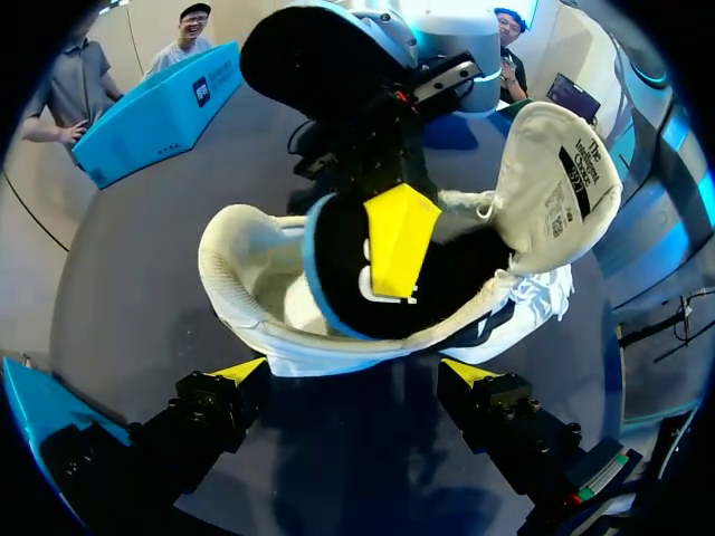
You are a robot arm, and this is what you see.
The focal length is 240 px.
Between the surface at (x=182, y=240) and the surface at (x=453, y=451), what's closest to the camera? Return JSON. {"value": "surface at (x=453, y=451)"}
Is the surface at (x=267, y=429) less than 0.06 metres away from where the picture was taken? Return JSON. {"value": false}
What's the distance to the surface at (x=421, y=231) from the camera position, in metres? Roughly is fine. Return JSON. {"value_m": 0.09}
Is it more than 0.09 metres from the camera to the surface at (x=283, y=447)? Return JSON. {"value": true}
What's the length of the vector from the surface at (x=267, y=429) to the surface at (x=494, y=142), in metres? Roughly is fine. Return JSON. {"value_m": 0.51}
